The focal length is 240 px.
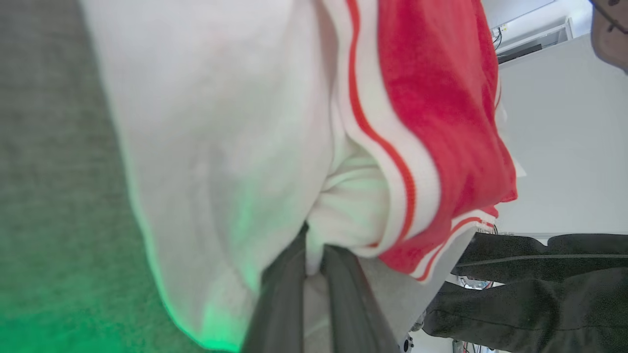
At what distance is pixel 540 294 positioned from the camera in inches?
22.72

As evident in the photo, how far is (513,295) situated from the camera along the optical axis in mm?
586

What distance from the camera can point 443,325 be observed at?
0.618m

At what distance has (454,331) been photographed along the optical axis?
610 mm

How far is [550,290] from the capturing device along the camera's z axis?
579 mm

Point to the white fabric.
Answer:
[344,215]

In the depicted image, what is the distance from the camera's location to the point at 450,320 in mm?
609

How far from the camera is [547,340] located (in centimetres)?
54.5

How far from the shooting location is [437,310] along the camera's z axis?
62.4 centimetres
